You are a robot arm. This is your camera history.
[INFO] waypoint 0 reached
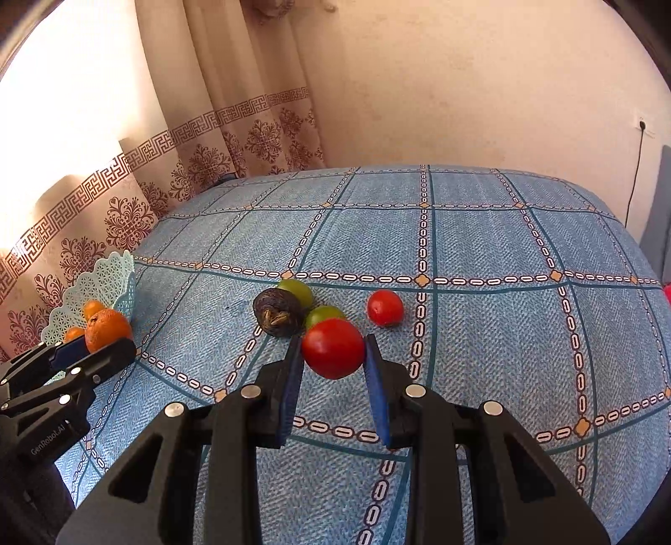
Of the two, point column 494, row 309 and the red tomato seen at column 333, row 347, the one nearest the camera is the red tomato seen at column 333, row 347.
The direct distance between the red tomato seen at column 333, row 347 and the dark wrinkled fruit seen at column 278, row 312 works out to 8.0 centimeters.
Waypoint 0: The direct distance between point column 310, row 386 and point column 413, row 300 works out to 10.1 centimeters.
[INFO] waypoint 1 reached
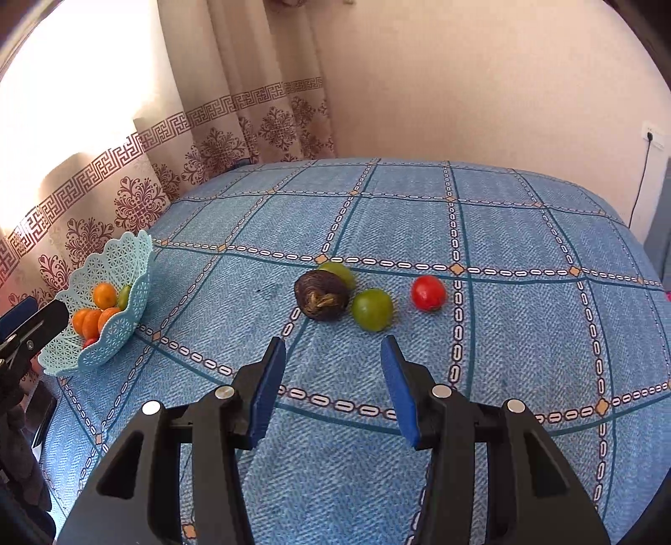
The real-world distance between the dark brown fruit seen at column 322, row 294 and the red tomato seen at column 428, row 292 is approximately 7.5 centimeters.
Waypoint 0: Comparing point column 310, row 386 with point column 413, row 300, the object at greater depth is point column 413, row 300.
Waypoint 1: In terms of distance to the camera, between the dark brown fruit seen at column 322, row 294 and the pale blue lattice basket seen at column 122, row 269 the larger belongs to the pale blue lattice basket.
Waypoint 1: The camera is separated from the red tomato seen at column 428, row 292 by 17.4 centimeters.
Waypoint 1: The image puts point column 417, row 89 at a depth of 73.4 centimeters.
